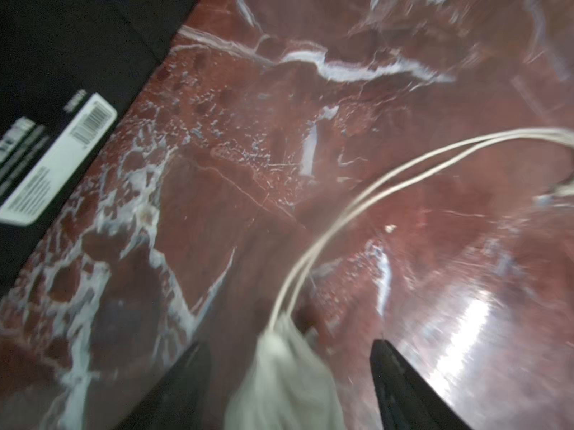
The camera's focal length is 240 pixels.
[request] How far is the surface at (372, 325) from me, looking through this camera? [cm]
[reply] about 13.6 cm
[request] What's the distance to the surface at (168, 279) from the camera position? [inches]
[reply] about 6.1 in
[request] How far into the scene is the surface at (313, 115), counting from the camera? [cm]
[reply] about 16.0 cm
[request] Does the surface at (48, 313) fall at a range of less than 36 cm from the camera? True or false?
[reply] true
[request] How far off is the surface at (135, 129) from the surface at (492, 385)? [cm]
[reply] about 26.3 cm
